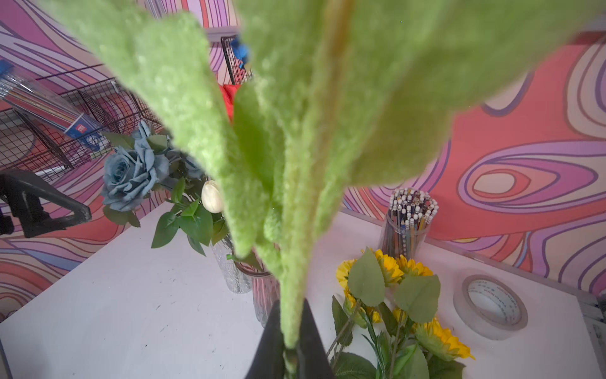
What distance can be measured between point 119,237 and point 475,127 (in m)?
0.992

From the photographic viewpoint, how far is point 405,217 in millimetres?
412

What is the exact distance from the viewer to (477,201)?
485 mm

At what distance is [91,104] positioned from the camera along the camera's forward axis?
0.567 metres

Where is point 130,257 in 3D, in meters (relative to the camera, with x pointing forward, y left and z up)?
(0.617, 0.472, -0.187)

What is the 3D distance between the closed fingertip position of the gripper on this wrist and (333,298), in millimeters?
435

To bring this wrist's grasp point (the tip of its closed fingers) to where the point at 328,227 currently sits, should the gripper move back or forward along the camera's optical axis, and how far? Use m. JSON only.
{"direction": "back", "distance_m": 0.024}

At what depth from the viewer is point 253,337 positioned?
44.2cm

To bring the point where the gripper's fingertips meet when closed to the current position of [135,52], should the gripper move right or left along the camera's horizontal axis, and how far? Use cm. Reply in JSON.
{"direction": "left", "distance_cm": 3.8}

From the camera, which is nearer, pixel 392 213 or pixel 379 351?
pixel 379 351

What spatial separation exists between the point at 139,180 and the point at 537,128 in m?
0.652

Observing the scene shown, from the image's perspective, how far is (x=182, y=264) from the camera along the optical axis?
0.587 metres

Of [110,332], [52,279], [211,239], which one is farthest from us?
[52,279]

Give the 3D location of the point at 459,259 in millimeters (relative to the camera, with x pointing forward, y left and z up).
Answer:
(521, -411, -162)

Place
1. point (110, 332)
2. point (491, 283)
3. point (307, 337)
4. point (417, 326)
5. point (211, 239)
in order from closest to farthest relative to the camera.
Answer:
point (307, 337) → point (211, 239) → point (417, 326) → point (491, 283) → point (110, 332)

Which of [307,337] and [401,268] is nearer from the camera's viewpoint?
[307,337]

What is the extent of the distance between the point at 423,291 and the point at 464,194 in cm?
25.4

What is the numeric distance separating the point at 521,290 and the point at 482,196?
20.0 cm

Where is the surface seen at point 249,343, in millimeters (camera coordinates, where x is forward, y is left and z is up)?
(433, 88, -295)

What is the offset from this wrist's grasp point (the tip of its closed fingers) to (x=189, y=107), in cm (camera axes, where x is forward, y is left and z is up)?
(-4.1, 2.7, 7.0)

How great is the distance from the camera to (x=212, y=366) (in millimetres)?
411

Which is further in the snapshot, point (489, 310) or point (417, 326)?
point (489, 310)

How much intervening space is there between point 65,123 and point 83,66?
180 mm

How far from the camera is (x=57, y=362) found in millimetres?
439

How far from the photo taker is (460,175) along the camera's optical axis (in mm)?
480

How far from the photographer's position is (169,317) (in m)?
0.484

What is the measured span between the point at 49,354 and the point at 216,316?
35.5 centimetres
